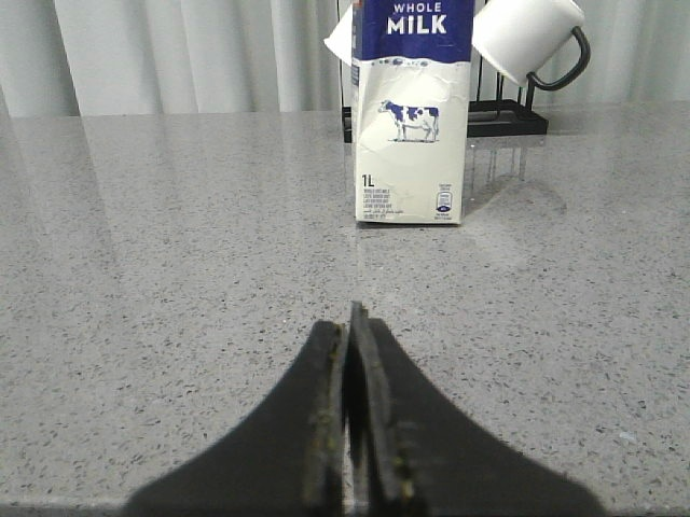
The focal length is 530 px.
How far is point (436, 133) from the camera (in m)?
0.34
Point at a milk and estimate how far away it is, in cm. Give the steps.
Pixel: (411, 45)
Opposite edges: (353, 112), (467, 112)
Span in the image = 467 - 353 = 114 px
True span ≈ 7.3 cm
Distance from the camera = focal length · true span / span in the image = 530 · 7.3 / 114 = 33.9 cm
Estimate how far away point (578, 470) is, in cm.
18.4
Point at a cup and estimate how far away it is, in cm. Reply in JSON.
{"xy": [519, 32], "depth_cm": 51.7}
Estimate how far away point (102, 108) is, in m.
0.77
